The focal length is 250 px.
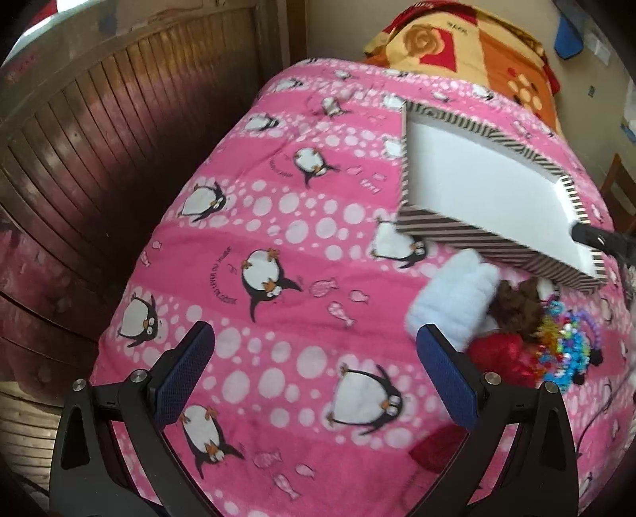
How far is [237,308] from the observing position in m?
0.176

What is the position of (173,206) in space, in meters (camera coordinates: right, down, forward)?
(-0.151, -0.057, 0.228)

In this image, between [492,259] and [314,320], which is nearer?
[314,320]

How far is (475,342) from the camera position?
133 mm

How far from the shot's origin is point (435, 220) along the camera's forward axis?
0.180 meters

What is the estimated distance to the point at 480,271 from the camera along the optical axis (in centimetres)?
14.7

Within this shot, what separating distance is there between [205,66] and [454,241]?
1.634 ft

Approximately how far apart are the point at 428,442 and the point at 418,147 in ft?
1.029

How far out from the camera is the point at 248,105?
0.521 metres

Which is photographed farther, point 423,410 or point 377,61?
point 377,61

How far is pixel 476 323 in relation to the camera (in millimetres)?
125

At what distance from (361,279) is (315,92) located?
0.319 m

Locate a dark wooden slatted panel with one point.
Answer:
(99,131)

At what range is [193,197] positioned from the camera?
22.8 cm

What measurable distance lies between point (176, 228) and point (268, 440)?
0.662ft

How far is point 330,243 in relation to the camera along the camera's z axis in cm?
20.4

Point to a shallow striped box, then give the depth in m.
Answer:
(469,235), 0.179 m

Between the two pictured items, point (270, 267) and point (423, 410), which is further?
point (270, 267)

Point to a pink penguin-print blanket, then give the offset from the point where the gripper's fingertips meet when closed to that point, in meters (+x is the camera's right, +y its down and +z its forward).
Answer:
[278,247], offset (-0.029, -0.046, 0.071)

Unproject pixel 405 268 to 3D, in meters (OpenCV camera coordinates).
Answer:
(0.075, 0.006, 0.193)
